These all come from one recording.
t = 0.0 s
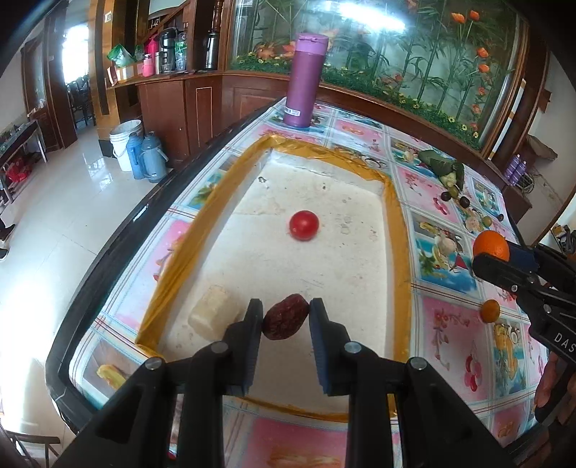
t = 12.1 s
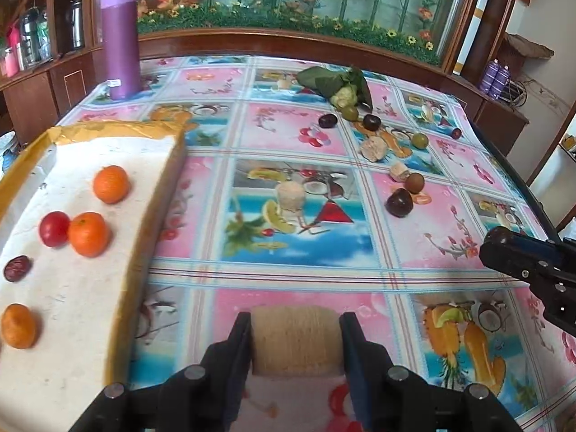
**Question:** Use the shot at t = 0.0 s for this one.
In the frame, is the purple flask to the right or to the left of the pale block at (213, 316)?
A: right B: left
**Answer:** A: right

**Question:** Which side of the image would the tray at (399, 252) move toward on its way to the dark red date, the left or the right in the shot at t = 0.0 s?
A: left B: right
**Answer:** A: left

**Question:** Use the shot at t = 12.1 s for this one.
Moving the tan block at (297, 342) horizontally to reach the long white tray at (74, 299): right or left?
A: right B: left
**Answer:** B: left

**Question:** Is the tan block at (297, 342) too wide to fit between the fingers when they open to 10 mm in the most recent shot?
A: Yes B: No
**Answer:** A: Yes

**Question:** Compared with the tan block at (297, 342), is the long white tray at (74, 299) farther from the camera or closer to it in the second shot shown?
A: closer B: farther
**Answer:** B: farther

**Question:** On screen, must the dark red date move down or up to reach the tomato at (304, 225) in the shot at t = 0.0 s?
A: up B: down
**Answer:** A: up

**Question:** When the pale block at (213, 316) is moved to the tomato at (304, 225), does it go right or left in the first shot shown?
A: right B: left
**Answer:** A: right

